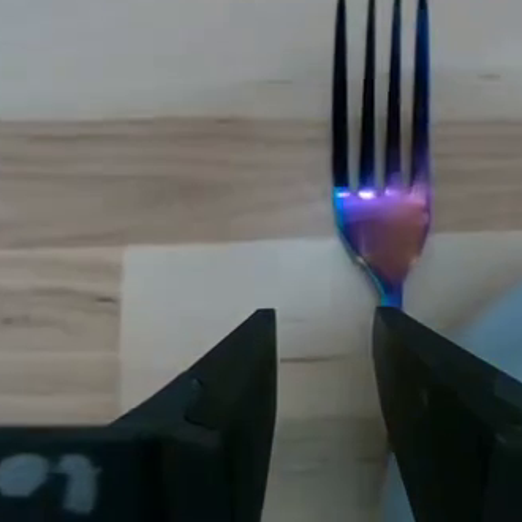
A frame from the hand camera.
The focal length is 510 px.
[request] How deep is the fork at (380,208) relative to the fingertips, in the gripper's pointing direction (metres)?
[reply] 0.031
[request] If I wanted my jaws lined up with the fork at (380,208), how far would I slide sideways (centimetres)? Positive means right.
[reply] 1.5
